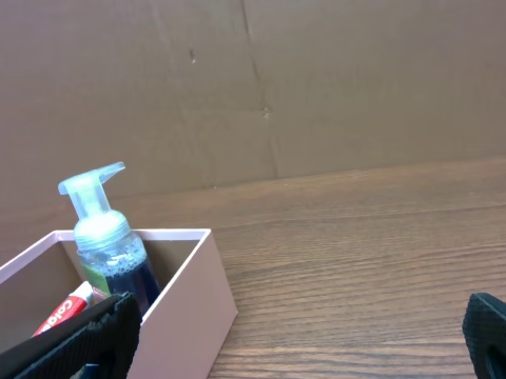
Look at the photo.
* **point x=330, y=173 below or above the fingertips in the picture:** above
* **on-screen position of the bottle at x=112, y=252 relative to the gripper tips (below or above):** above
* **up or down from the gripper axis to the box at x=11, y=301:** down
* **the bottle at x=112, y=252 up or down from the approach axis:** down
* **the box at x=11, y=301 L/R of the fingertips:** left
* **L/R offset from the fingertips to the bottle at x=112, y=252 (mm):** 154 left
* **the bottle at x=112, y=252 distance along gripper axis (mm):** 161
